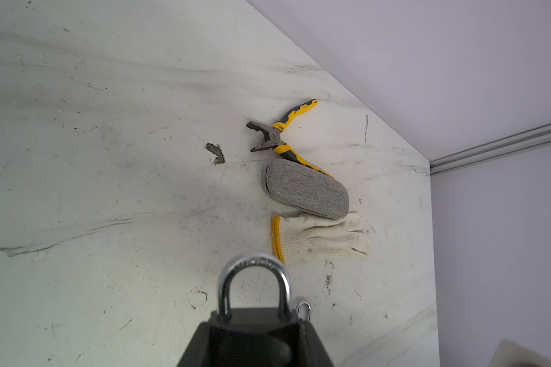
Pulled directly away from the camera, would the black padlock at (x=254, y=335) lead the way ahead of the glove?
No.
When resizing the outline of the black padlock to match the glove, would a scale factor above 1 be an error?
No.
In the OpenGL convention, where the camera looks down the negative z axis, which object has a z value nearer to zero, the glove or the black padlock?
The black padlock.
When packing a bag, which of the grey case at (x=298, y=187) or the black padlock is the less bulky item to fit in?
The black padlock.
